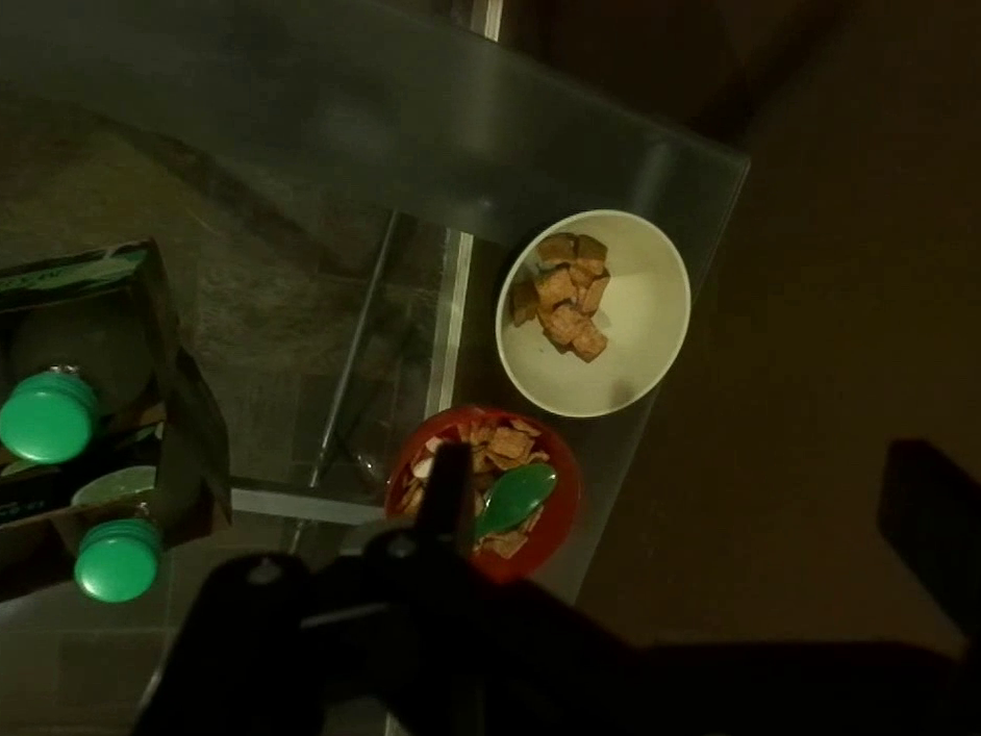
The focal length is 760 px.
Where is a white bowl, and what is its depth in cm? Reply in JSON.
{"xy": [573, 388], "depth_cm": 43.7}
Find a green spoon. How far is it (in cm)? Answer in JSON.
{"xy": [527, 482], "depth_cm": 45.8}
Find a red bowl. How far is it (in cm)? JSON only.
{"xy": [550, 443], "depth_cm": 44.9}
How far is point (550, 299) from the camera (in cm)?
43.5
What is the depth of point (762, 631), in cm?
48.1
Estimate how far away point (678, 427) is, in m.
0.567
